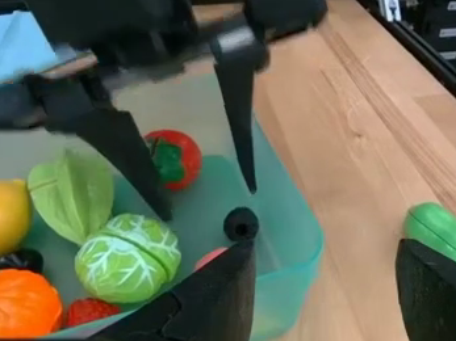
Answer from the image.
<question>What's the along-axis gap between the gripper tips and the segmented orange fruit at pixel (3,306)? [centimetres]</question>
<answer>6.7 centimetres.</answer>
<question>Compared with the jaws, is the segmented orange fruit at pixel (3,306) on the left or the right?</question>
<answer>Left.</answer>
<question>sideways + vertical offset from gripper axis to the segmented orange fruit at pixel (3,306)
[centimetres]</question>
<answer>Left 14.3 centimetres / down 6.2 centimetres.</answer>
